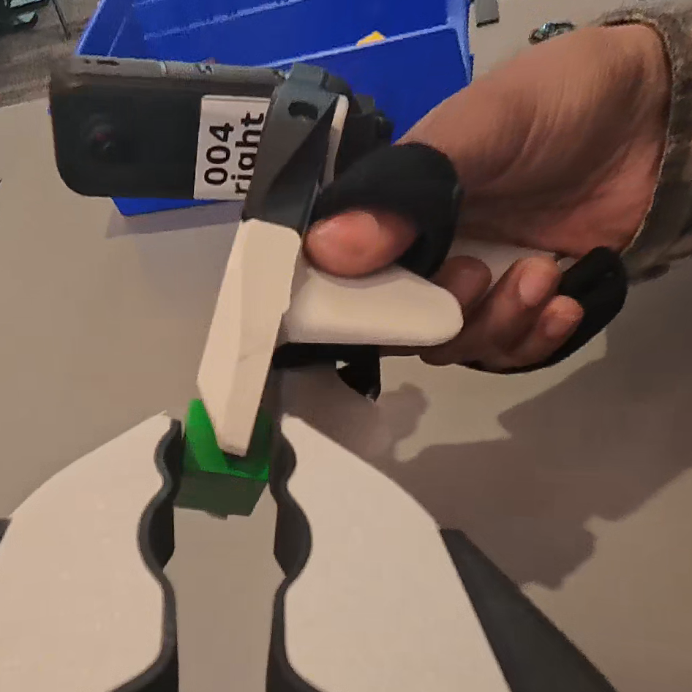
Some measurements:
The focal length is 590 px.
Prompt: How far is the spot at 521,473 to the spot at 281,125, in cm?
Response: 22.9 centimeters

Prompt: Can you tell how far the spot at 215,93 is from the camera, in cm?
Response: 22.5 centimeters

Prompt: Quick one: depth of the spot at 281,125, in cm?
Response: 16.4 centimeters

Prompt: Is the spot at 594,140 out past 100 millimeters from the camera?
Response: Yes

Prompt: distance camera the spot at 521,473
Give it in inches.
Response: 12.8 inches

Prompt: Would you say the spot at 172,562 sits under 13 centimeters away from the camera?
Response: No

